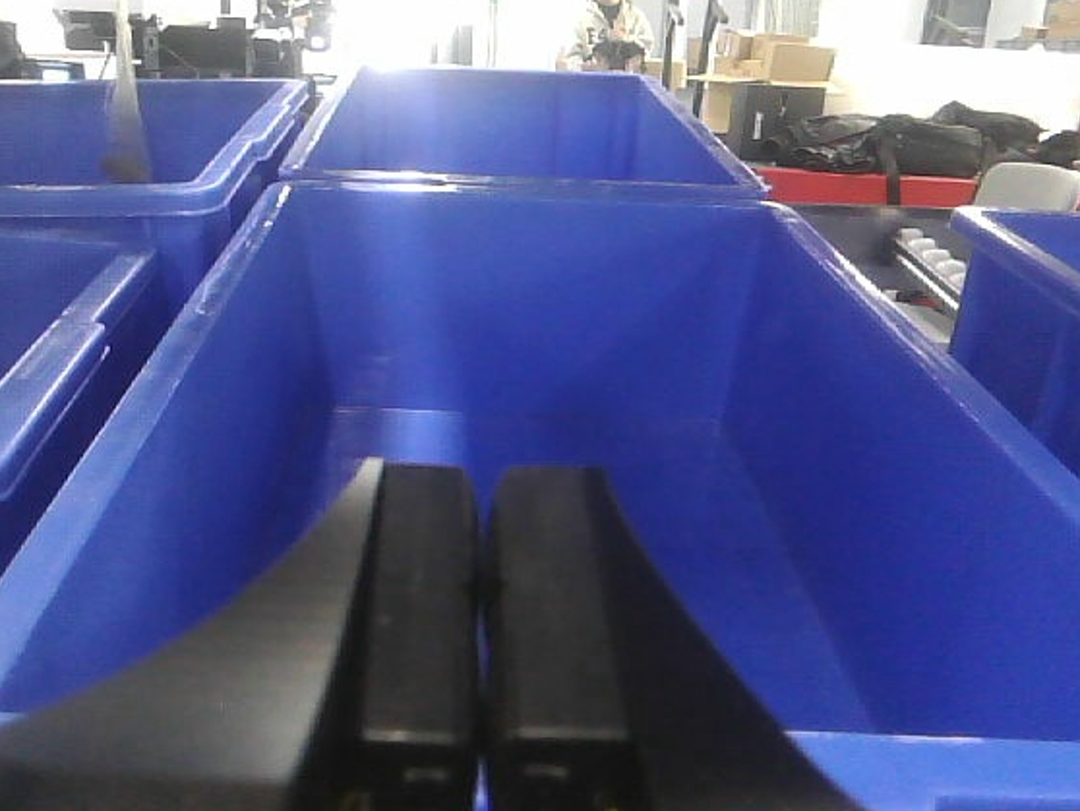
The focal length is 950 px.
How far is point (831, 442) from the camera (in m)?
0.506
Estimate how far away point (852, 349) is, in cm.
49.2
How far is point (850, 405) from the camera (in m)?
0.488
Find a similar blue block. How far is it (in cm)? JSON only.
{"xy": [2, 341], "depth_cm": 54.2}
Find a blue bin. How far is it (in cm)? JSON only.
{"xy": [498, 128], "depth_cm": 105.2}
